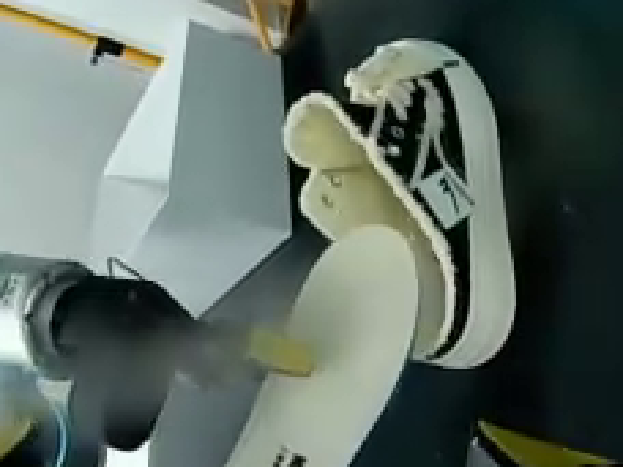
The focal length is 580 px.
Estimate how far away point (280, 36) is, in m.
2.35
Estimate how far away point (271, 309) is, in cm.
60.6
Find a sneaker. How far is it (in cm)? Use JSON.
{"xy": [405, 157], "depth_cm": 33.7}
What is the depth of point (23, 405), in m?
0.44
